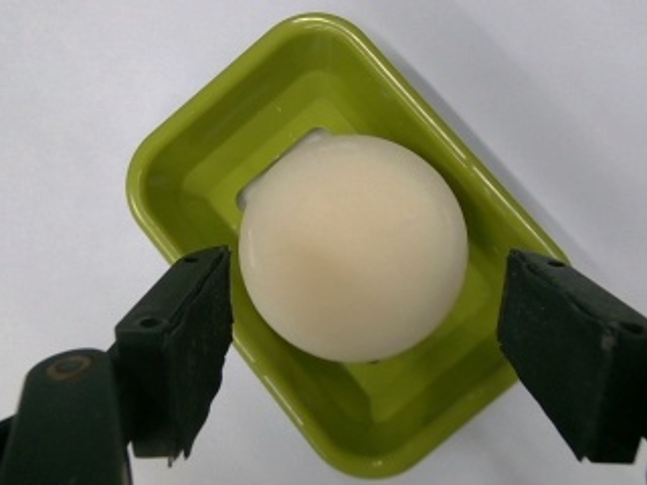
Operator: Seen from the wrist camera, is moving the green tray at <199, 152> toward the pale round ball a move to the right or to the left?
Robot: right
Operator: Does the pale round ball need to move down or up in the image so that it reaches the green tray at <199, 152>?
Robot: up
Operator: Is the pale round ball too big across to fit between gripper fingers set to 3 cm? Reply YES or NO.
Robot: YES
